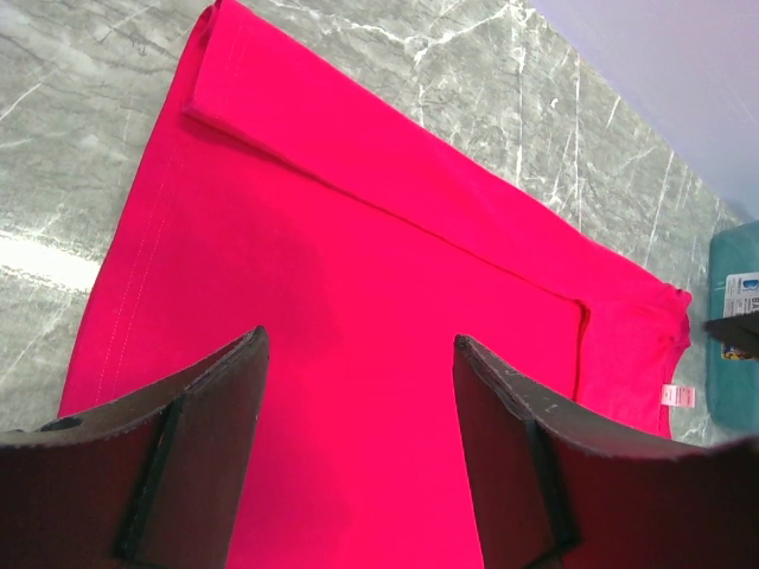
* **the red cloth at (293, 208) forward offset from the gripper tips along the approach axis (inches):** 6.3
* **the red cloth lateral side vs the fingertips:** left
